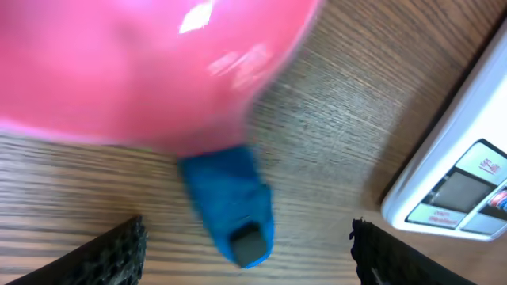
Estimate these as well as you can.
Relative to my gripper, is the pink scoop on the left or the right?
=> Left.
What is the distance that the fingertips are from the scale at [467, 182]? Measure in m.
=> Approx. 0.127 m.
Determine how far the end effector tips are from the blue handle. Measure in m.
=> Approx. 0.012 m.
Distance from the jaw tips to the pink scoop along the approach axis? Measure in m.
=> Approx. 0.005 m.
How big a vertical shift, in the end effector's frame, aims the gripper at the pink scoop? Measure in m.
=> Up by 0.060 m.
